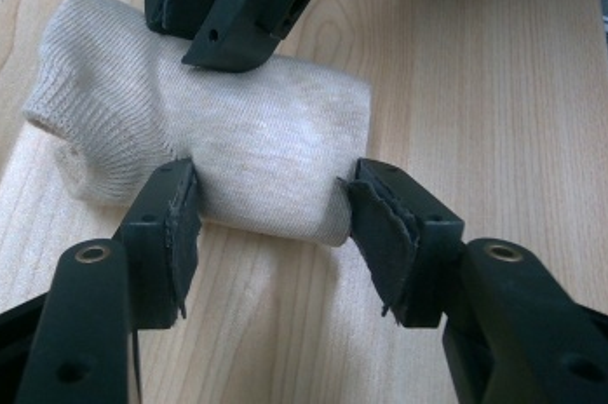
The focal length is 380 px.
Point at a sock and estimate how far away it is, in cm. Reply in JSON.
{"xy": [229, 143], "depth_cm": 9.0}
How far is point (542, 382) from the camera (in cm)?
4.1
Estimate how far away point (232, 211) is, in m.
0.093
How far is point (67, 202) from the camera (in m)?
0.117
